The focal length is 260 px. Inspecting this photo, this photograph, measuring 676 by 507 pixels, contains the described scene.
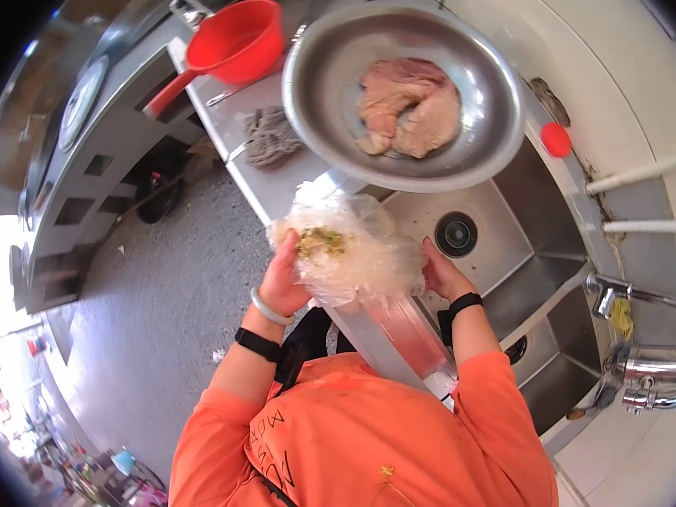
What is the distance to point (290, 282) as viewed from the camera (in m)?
0.34

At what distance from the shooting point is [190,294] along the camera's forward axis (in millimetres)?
1268

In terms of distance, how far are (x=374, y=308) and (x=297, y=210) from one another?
7.54 inches

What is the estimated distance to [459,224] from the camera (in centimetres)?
57.4

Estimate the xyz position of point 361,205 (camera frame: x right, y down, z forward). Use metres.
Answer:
(0.034, -0.071, 0.377)

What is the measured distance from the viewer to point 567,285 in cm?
35.7

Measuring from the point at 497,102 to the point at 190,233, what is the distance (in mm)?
1390

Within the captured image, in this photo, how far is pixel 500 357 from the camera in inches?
11.14

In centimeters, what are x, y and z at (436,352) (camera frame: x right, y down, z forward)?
(16.4, 16.5, 39.1)

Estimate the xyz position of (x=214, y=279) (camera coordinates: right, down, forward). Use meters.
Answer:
(-0.636, 0.126, 1.222)

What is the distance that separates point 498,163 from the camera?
0.906ft

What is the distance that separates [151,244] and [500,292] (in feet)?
5.73

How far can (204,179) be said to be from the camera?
114.3 centimetres

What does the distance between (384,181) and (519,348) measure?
65.1 centimetres

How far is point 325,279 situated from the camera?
323 millimetres

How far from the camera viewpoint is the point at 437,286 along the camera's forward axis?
469 mm
